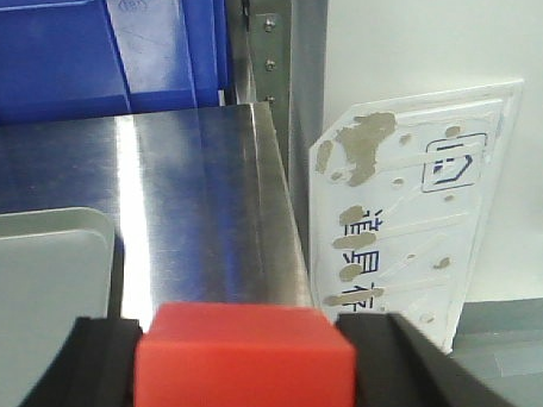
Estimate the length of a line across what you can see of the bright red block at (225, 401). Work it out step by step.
Physical span ≈ 3.2 cm
Endpoints: (135, 401), (355, 401)
Span in pixels = 355 − 135 = 220 px
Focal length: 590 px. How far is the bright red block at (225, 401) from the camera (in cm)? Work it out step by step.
Depth = focal length × physical span / span in pixels = 590 × 3.2 / 220 = 8.6 cm
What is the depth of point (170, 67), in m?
0.547
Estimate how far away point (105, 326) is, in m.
0.101
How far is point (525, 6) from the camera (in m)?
0.785
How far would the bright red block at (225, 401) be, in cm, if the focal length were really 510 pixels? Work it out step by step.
Depth = focal length × physical span / span in pixels = 510 × 3.2 / 220 = 7.4 cm
